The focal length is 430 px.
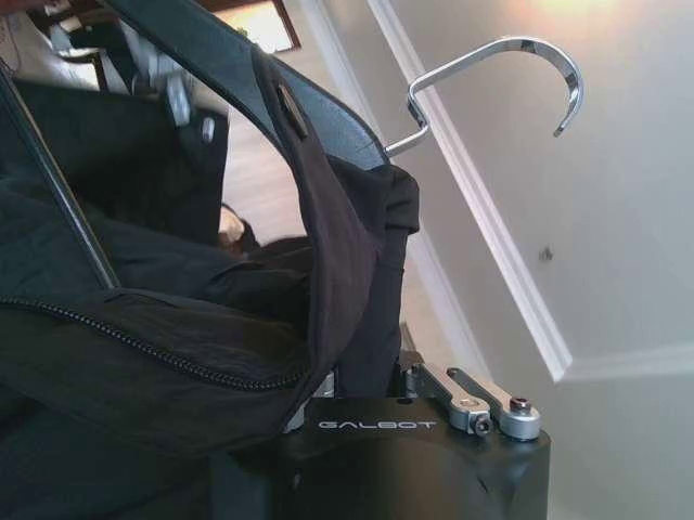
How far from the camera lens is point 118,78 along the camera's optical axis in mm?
3351

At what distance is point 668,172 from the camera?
5.588ft

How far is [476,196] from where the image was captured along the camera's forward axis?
3.043m

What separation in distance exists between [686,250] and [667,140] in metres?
0.458

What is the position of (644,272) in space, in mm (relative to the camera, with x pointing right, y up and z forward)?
(1398, -46, 1942)

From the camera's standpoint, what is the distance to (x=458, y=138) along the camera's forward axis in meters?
3.149

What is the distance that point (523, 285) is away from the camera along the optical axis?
112.46 inches

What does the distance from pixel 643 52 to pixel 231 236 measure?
8.561ft

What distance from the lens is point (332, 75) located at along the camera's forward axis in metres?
4.541

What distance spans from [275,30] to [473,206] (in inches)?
128.71

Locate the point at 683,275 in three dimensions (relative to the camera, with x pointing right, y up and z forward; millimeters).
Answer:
(1438, -55, 1768)

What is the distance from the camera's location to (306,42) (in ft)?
15.265

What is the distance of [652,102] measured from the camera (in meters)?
1.686

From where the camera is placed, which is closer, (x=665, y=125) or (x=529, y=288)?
(x=665, y=125)

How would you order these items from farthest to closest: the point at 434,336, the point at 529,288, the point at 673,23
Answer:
1. the point at 434,336
2. the point at 529,288
3. the point at 673,23

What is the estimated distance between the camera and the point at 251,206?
399.6 cm

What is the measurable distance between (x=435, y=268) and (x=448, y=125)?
52.14 inches

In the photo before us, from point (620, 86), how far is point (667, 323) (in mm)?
1075

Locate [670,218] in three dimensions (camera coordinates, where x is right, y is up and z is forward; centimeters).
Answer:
(136.6, 18.4, 174.6)

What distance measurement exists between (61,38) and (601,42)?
3730 mm

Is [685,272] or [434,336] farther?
[434,336]

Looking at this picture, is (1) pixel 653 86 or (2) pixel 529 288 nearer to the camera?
(1) pixel 653 86

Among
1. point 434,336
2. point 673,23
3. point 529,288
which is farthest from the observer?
point 434,336
